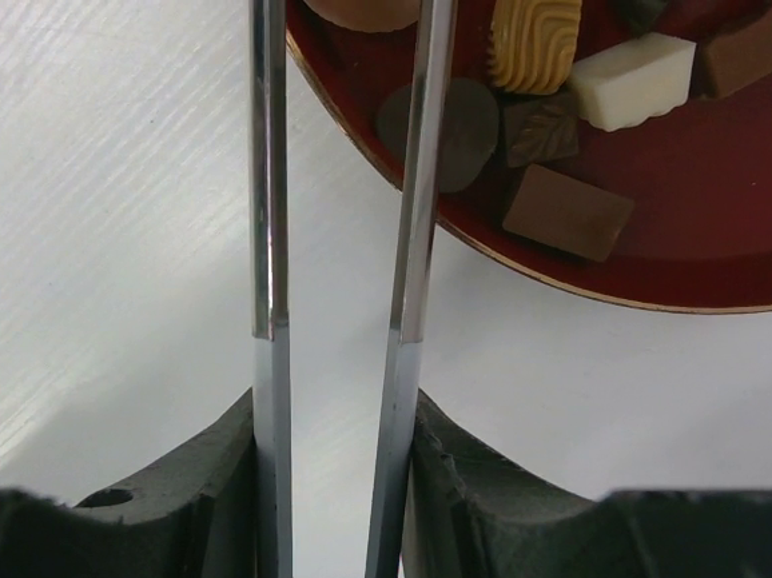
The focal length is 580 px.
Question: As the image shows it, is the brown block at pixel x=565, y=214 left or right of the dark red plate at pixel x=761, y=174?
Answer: left

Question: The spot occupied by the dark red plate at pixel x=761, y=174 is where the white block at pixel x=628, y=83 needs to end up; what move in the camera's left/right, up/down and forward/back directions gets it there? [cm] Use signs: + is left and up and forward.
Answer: [-6.0, -1.6, 3.2]

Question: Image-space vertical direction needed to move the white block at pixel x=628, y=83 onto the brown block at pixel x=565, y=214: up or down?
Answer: down

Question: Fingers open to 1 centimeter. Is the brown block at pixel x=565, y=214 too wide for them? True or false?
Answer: True

